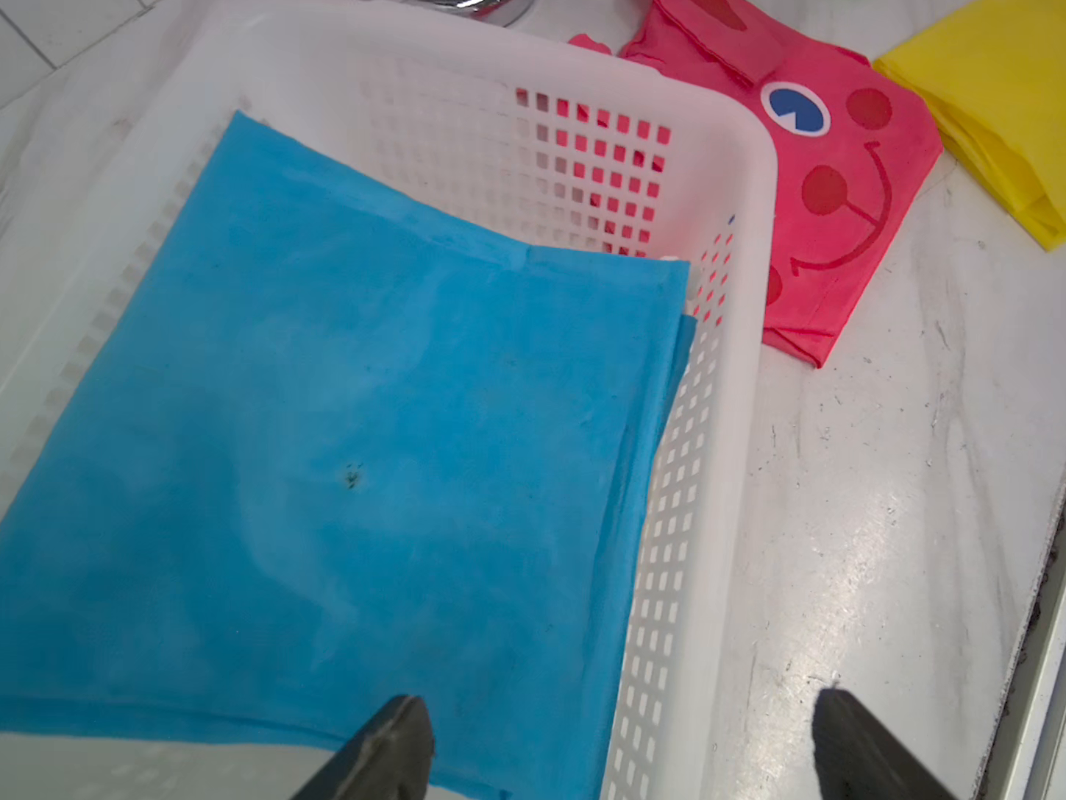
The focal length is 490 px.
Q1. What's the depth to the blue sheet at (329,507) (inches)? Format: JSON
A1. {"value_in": 8.0}

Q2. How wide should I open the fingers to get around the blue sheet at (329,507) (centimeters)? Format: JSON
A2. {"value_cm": 22.3}

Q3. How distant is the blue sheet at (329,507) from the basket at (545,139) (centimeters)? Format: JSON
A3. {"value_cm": 19.5}

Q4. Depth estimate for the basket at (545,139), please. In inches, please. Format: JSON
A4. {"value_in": 10.0}

